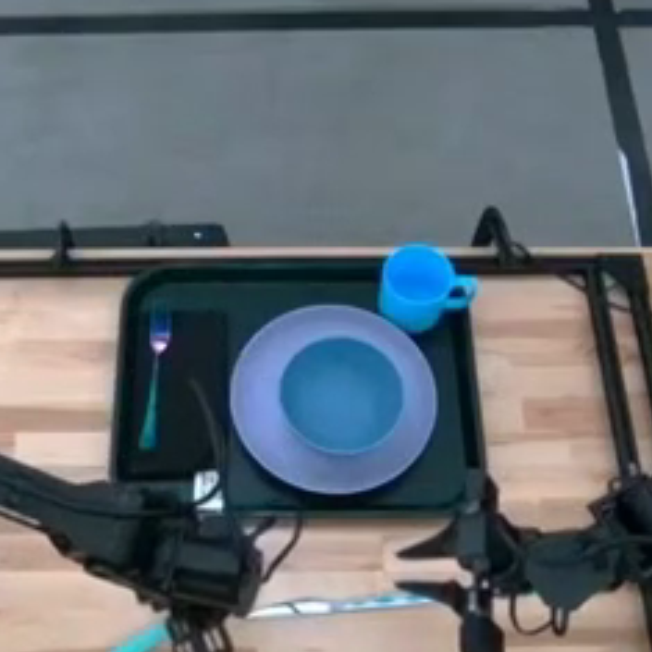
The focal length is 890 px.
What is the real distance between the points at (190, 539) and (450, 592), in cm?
25.0
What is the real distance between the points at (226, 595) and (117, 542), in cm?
10.7
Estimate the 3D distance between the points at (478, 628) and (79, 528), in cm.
36.3
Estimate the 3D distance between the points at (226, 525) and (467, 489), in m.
0.237
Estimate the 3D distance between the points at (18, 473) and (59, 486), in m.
0.035
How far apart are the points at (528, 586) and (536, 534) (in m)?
0.048
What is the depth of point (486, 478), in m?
0.855
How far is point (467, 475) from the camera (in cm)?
85.9
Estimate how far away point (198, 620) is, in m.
0.873
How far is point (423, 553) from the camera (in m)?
0.877
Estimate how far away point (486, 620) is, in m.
0.793
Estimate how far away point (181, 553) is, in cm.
75.7
